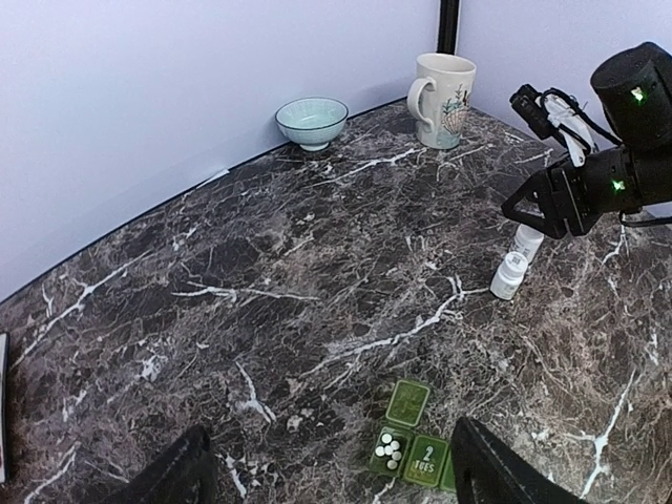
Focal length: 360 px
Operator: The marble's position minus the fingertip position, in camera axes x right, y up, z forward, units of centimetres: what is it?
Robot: -7.5, -0.5, 27.7
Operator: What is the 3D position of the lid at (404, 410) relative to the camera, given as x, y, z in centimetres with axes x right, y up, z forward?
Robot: 6.1, -12.3, 26.2
